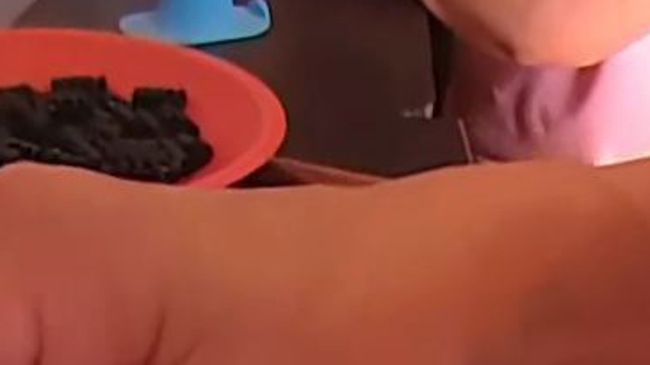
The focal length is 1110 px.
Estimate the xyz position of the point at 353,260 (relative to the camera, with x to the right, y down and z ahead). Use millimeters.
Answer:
(4, 12, 178)

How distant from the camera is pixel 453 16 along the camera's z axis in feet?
2.242

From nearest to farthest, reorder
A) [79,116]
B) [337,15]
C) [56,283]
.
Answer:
[56,283] < [79,116] < [337,15]

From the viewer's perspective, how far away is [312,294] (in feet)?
0.559

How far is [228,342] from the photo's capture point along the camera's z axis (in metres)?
0.161

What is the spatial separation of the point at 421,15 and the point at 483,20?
0.081m

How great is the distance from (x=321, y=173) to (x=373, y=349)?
283mm

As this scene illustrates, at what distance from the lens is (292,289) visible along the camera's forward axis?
168 millimetres

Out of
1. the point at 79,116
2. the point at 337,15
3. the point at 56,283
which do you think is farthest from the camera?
the point at 337,15

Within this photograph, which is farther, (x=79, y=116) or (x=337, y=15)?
(x=337, y=15)

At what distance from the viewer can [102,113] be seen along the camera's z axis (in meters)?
0.462

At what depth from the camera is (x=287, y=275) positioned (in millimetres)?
168

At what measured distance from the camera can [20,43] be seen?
0.495 metres

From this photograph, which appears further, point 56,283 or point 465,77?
point 465,77

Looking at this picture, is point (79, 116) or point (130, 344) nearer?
point (130, 344)

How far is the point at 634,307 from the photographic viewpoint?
229 mm

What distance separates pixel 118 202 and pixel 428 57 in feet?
1.995

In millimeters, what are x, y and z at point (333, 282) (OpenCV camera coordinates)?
(1, 15, 174)

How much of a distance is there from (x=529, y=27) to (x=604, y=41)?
59 millimetres

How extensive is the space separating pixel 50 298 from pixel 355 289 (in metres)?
0.049

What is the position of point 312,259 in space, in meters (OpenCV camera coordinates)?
(-0.002, 0.012, 0.172)

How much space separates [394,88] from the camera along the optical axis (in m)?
0.770
